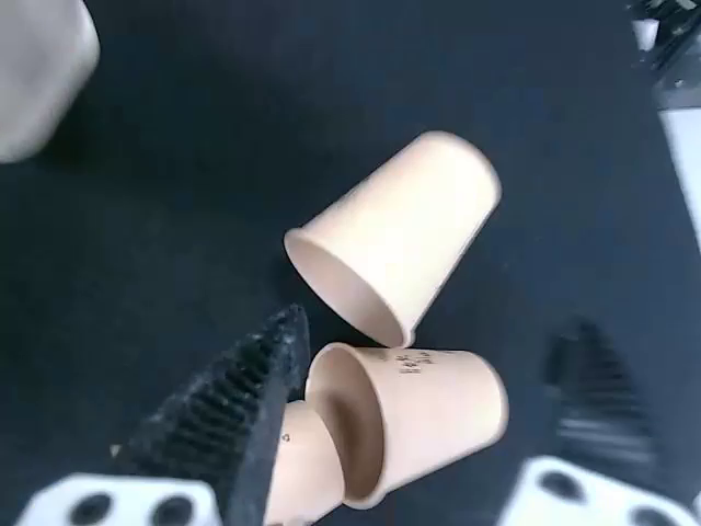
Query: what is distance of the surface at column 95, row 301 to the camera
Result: 9.2 in
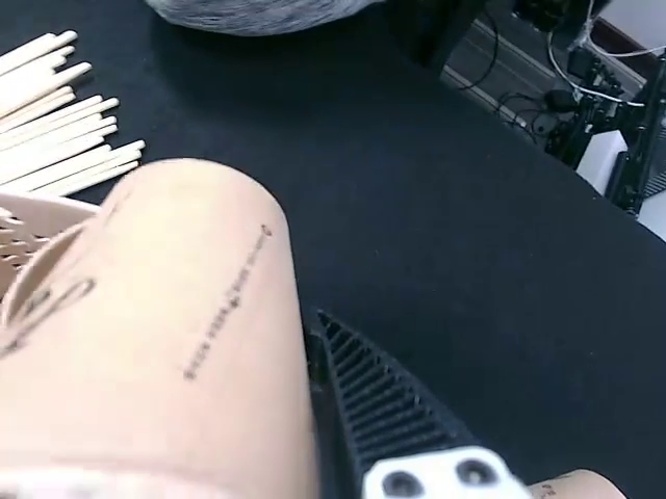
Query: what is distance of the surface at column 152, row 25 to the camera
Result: 13.7 in
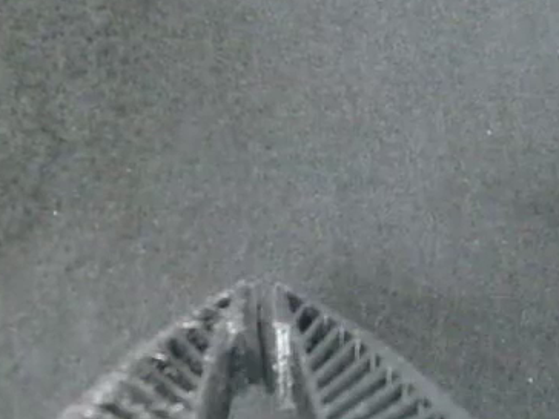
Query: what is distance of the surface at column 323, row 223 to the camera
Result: 7.1 in
